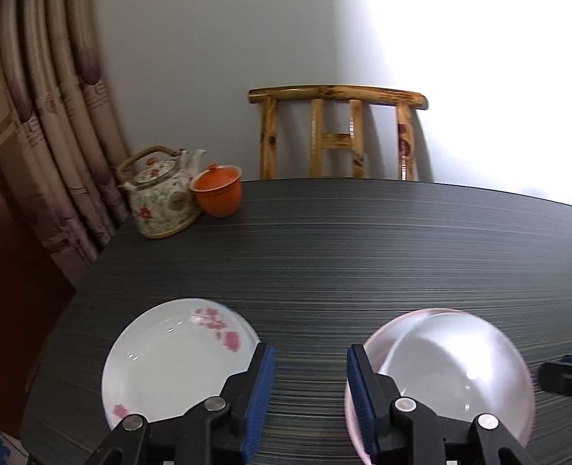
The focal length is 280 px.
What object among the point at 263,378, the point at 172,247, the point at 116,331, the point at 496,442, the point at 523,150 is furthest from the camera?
the point at 523,150

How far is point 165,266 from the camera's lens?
0.403 metres

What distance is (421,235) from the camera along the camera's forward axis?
15.58 inches

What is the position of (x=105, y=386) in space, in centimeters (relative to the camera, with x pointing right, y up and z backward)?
(-19.0, -14.6, -20.9)

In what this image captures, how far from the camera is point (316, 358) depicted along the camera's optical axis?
0.864ft

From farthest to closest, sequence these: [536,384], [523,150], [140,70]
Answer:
[140,70] → [523,150] → [536,384]

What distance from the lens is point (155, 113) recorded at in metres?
0.730

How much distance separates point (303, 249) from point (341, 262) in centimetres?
5.9

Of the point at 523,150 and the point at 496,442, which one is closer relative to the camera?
the point at 496,442

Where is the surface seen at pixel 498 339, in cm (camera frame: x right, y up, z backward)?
(15.2, -7.1, -14.7)

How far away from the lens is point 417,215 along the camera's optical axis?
0.436 m

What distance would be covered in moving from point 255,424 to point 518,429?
17.7cm

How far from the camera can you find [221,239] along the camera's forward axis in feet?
1.429

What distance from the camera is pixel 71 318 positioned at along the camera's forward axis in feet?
1.110

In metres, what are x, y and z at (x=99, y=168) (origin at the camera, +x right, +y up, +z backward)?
(-0.594, 0.227, -0.736)

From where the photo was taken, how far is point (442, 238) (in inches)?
15.12

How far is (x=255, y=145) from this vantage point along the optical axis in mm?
746

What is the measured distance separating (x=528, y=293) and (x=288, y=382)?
0.354 meters

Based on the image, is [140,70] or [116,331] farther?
[140,70]

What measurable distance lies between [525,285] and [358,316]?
269 mm

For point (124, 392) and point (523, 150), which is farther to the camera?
point (523, 150)

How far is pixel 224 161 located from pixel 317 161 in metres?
0.295

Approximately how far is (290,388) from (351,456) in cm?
9.0
